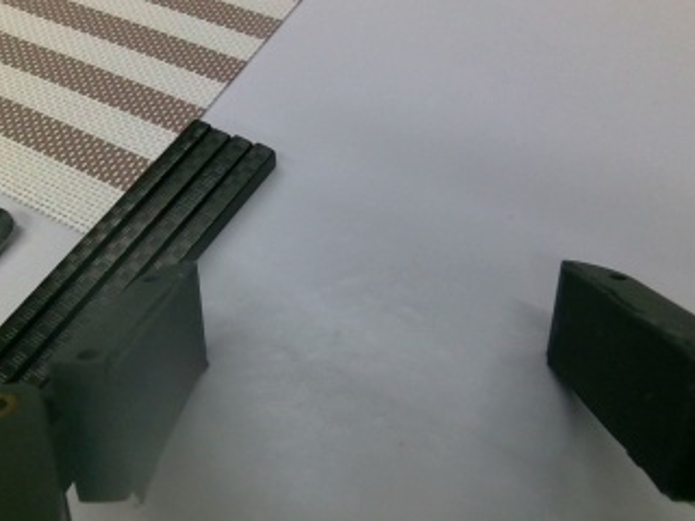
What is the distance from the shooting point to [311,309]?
10.7 centimetres

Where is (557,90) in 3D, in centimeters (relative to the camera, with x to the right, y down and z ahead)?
(6.3, -5.1, 14.3)

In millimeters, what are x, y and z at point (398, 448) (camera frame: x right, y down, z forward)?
(10, 37, 93)

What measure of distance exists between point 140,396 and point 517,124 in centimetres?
12.0

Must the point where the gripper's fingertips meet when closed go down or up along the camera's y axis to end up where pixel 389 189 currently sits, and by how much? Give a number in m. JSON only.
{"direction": "up", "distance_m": 0.025}

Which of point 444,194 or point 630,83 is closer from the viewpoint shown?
point 444,194

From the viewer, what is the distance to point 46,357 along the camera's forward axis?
0.096 metres

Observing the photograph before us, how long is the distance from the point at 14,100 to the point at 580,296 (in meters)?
0.158

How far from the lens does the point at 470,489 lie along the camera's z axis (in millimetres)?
90

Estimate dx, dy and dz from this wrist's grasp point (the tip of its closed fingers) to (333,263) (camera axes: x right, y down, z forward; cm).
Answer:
(-0.9, -0.5, 0.0)

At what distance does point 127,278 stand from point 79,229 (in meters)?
0.024

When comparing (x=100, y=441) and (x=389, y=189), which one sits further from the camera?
(x=389, y=189)

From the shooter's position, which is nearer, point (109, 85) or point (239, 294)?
point (239, 294)

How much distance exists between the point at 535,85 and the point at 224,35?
0.099 m

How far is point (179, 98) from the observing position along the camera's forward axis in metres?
0.137

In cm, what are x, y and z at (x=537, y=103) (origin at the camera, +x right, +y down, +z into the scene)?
(5.6, -4.6, 14.0)

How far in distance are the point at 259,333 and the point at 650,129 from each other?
12.3 centimetres

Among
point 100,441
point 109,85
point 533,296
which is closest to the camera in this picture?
point 100,441

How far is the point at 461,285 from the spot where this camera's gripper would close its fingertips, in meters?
0.021

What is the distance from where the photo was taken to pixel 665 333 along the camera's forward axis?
6.4 cm

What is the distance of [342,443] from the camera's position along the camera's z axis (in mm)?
93

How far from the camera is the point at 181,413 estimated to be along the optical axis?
0.095 m

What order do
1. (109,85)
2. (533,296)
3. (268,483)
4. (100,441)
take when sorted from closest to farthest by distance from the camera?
1. (100,441)
2. (268,483)
3. (533,296)
4. (109,85)

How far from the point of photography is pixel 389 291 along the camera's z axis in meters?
0.110

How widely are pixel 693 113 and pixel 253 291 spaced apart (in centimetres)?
13.7

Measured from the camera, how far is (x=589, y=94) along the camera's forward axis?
0.142m

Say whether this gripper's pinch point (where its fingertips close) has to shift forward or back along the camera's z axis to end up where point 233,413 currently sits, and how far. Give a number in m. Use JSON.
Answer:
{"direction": "back", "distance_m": 0.017}
